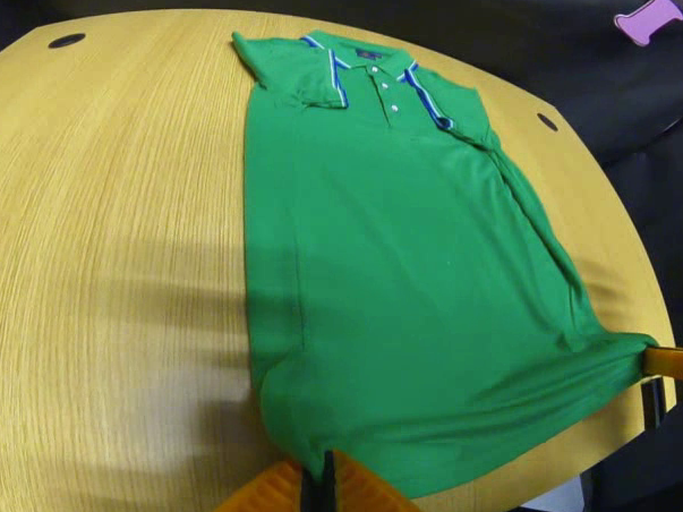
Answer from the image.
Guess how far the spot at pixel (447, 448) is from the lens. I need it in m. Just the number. 0.184
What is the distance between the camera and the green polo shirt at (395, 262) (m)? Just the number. 0.245
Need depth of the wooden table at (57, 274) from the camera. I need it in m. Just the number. 0.163
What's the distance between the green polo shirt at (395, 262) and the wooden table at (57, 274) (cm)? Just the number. 21.7
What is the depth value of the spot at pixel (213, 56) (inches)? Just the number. 13.2
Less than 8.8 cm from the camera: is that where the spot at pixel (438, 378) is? no
